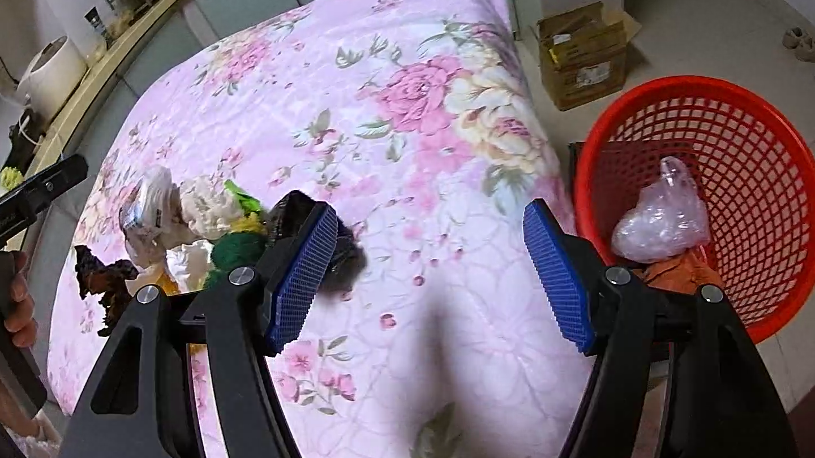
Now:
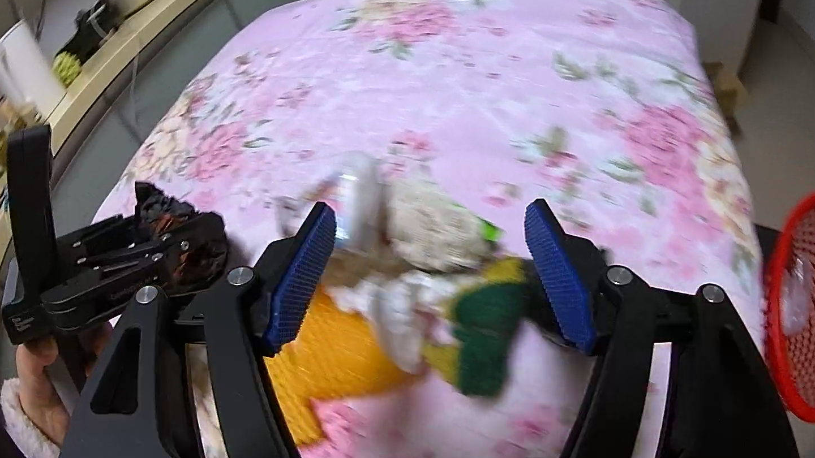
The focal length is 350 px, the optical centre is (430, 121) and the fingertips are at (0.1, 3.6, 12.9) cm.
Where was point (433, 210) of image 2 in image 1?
[203, 194]
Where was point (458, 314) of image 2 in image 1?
[214, 262]
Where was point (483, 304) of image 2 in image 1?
[223, 250]
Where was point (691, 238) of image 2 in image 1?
[433, 172]
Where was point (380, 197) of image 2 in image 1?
[169, 192]
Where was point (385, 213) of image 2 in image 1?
[178, 203]
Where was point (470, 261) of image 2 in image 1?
[229, 225]
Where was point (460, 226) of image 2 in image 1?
[222, 201]
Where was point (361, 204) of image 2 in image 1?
[151, 198]
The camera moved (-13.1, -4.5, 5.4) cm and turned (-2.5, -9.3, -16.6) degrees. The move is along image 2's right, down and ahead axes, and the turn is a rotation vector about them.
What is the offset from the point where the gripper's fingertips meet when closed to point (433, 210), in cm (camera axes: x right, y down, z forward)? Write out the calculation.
Same point in image 1: (203, 194)
Lens distortion: too large to triangulate
Estimated depth ≈ 17.3 cm
Right of the camera = (x − centre x) × depth / focal length = (433 − 430) × 17.3 / 350 = 0.1 cm
Down from the camera = (y − centre y) × depth / focal length = (210 − 121) × 17.3 / 350 = 4.4 cm
From the fingertips = (right, down, depth) − fingertips = (0.1, 4.4, 17.3) − (0.1, 3.6, 12.9) = (0.0, 0.8, 4.4) cm
Would the fingertips close on that exact spot? no
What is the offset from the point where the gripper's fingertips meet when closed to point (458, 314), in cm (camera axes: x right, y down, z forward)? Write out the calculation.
Same point in image 1: (214, 262)
Lens distortion: too large to triangulate
Estimated depth ≈ 13.9 cm
Right of the camera ≈ 1.3 cm
Down from the camera ≈ 8.7 cm
From the fingertips = (right, down, depth) − fingertips = (1.3, 8.7, 13.9) − (0.1, 3.6, 12.9) = (1.2, 5.1, 1.0) cm
Would the fingertips close on that exact spot? no
